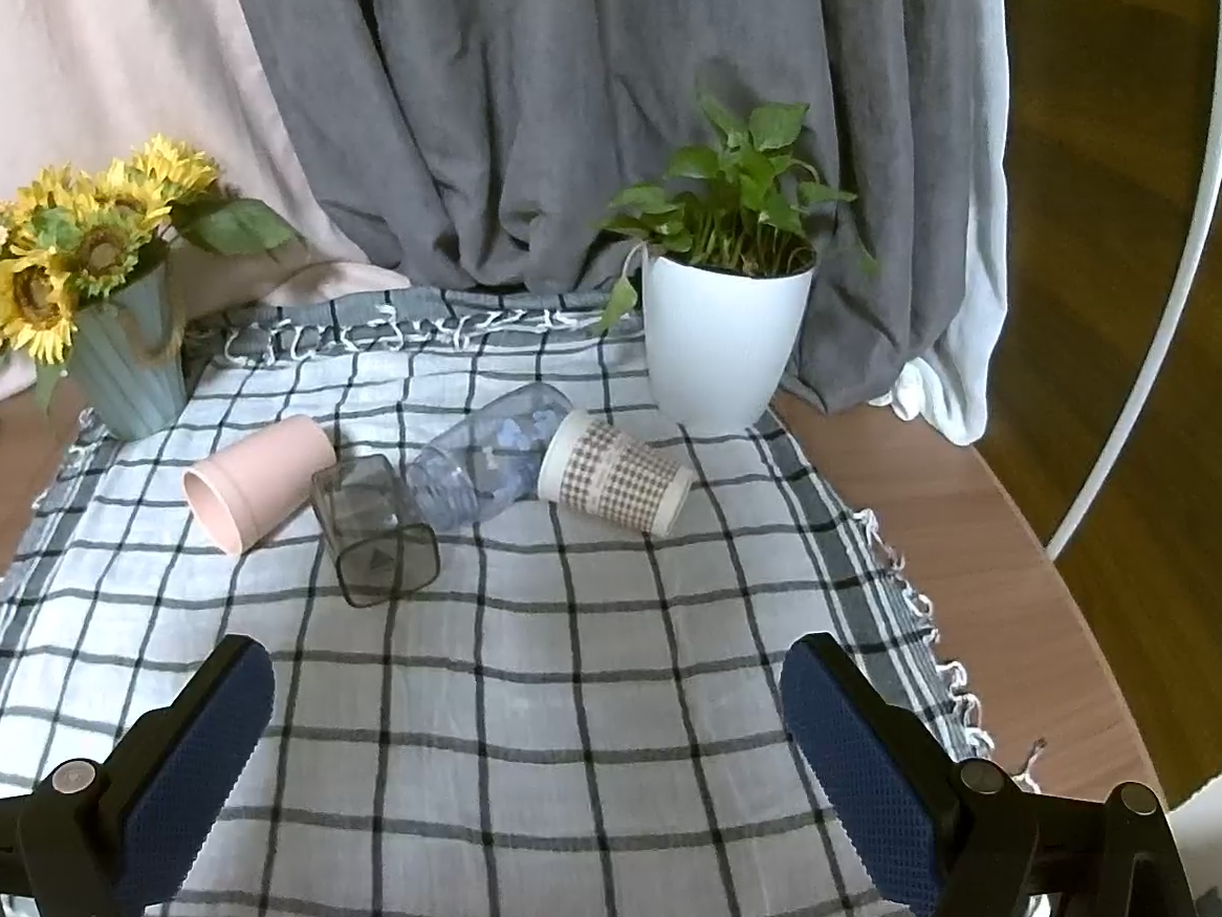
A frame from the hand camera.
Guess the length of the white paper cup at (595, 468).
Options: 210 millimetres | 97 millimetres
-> 97 millimetres
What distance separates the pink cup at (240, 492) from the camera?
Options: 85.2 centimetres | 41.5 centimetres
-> 41.5 centimetres
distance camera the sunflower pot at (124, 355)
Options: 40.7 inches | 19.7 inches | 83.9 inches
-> 19.7 inches
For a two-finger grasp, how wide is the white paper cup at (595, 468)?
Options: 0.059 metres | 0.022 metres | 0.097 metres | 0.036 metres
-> 0.059 metres
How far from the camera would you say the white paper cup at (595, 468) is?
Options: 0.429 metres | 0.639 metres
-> 0.429 metres
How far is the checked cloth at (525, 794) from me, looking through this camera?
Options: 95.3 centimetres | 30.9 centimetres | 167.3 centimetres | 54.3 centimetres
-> 30.9 centimetres
